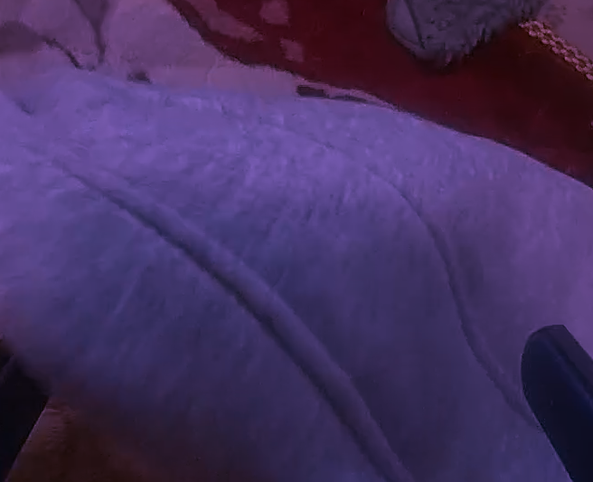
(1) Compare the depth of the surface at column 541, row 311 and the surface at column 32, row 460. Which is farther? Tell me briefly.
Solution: It's the surface at column 541, row 311.
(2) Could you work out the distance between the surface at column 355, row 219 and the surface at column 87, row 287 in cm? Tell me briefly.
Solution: Estimated: 4.9 centimeters.
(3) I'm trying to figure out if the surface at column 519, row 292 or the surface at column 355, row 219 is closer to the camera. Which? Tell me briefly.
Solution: The surface at column 355, row 219 is nearer.
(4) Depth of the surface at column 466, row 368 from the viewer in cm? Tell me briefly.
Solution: The depth is 12.0 centimeters.
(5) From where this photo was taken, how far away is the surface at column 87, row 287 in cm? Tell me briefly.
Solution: 6.9 centimeters, roughly.
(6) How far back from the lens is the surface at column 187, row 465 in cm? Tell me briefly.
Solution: It's 7.7 centimeters away.
